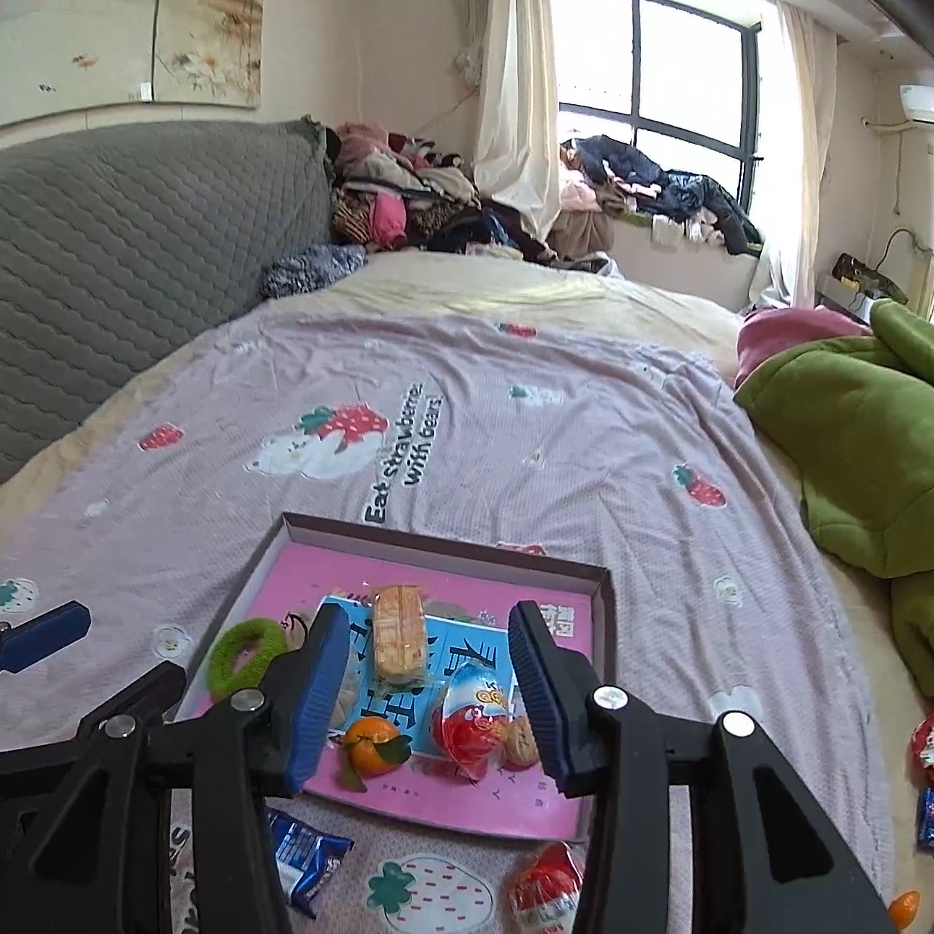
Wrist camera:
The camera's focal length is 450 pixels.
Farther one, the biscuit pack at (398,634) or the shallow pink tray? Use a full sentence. Between the biscuit pack at (398,634) and the shallow pink tray, the greater distance from the camera belongs to the shallow pink tray.
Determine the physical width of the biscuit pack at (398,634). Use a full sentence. The real width of the biscuit pack at (398,634) is roughly 3.8 cm.
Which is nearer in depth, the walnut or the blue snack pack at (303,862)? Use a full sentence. Looking at the walnut and the blue snack pack at (303,862), the camera sits closer to the blue snack pack.
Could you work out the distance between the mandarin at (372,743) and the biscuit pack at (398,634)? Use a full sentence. Taking depth into account, the mandarin and the biscuit pack at (398,634) are 8.5 cm apart.
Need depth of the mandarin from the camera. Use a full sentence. The estimated depth of the mandarin from the camera is 24.3 cm.
